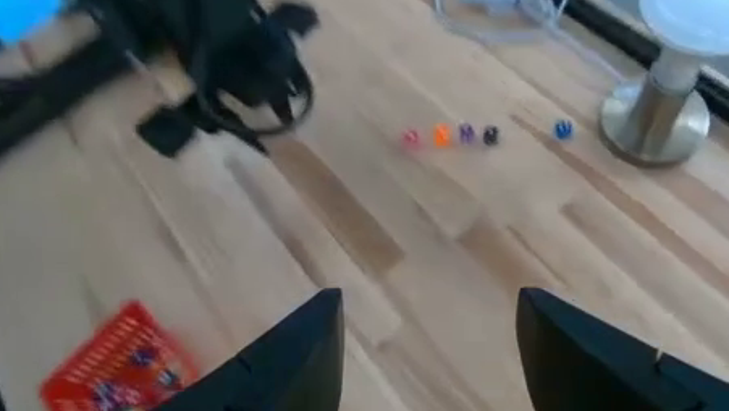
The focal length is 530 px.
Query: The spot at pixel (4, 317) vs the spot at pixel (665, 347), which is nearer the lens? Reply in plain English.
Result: For the spot at pixel (4, 317) versus the spot at pixel (665, 347), closer to the camera is the spot at pixel (665, 347).
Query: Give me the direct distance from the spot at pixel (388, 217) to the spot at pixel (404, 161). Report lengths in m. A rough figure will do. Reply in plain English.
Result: As the crow flies, the spot at pixel (388, 217) to the spot at pixel (404, 161) is 0.07m.
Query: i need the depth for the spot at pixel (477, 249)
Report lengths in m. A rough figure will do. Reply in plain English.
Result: Relative to the camera, the spot at pixel (477, 249) sits at a depth of 0.50m.
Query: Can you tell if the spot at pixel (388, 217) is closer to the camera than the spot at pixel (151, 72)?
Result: Yep
